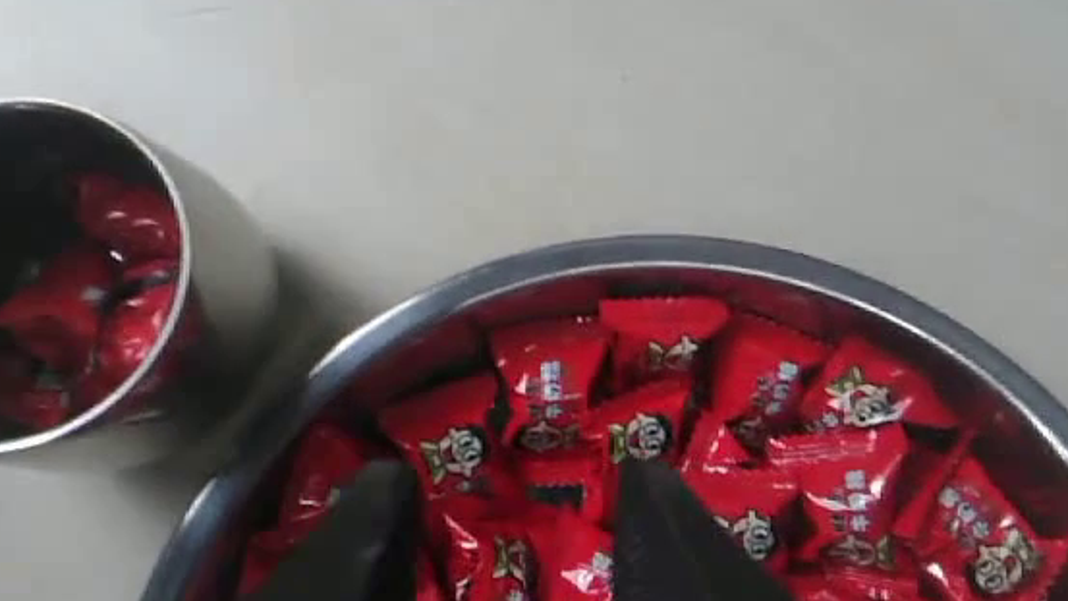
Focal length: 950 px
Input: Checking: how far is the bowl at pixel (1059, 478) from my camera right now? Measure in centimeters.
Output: Maybe 20.9cm.
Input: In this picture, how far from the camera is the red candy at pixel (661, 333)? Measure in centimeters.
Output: Maybe 21.6cm.
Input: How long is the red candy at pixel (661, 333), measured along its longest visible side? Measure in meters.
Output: It's 0.027m long.
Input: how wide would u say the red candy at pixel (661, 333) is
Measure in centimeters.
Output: Probably around 1.8cm.
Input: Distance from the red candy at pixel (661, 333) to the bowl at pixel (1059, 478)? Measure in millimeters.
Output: I'd say 91mm.
